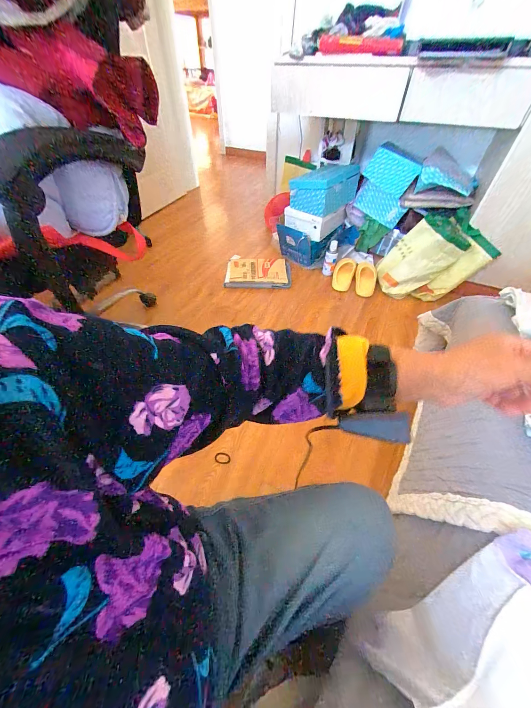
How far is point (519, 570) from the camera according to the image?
324mm

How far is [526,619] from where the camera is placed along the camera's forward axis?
0.303m

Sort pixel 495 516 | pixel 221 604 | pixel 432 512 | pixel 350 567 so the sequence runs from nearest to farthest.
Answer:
pixel 221 604
pixel 350 567
pixel 495 516
pixel 432 512

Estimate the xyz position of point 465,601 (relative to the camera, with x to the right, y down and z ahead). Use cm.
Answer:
(26.0, 32.2, 35.1)

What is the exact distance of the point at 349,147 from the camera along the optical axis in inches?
52.38

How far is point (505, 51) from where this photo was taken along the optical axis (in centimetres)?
84.3

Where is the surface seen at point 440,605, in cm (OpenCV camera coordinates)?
(24.8, 35.6, 38.2)

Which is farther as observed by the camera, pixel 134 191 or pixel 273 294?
pixel 273 294

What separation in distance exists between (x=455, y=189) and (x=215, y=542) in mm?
1564

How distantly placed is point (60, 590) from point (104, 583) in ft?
0.079

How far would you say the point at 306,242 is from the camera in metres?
1.443

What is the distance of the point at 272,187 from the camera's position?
2.202m

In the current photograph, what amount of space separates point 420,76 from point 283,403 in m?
1.338

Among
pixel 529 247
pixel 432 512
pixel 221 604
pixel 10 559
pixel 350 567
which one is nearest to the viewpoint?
pixel 10 559

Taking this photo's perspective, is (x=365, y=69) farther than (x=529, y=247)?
No

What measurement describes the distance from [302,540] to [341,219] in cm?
145.9

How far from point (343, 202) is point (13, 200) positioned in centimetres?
130.0

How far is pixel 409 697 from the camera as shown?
31.4cm

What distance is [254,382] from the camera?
262 mm

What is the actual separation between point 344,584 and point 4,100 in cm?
95.9

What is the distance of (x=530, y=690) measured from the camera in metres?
0.275

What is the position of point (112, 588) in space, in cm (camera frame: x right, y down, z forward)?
(-9.0, 13.9, 16.0)

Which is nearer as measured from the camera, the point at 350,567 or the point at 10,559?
the point at 10,559
